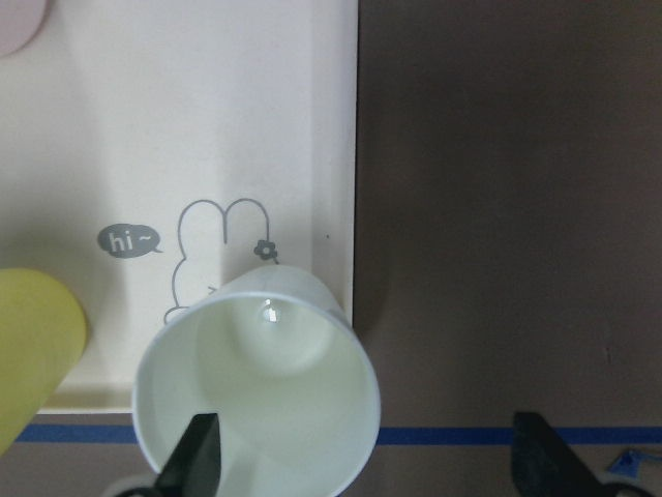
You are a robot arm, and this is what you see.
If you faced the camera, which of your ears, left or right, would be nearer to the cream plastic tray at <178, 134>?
Right
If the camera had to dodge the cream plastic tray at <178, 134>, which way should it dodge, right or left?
Right
